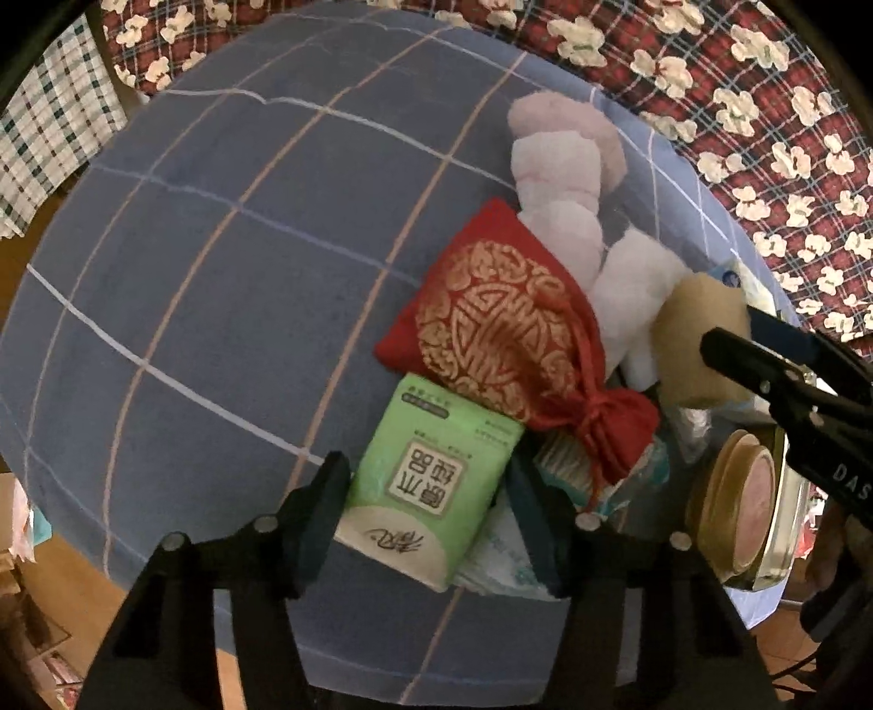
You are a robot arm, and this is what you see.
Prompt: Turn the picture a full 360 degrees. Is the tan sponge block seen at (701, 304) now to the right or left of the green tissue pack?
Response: right

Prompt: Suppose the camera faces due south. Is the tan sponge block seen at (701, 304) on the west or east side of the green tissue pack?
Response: west

